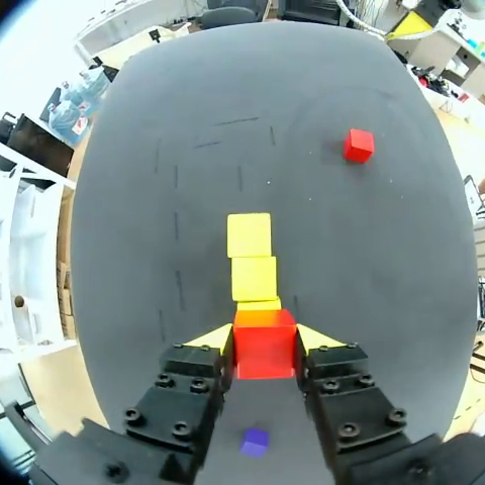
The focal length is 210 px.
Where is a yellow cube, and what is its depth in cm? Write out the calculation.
Position in the image: (249, 229)
Opposite edges: (227, 235), (270, 235)
Apparent span = 270 - 227 = 43 px
True span: about 3.0 cm
Depth = focal length * true span / apparent span = 210 * 3.0 / 43 = 14.7 cm
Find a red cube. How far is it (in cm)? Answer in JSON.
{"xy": [359, 143], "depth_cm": 21.7}
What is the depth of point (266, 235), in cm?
14.8
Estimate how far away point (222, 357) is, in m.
0.076
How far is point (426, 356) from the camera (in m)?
0.213
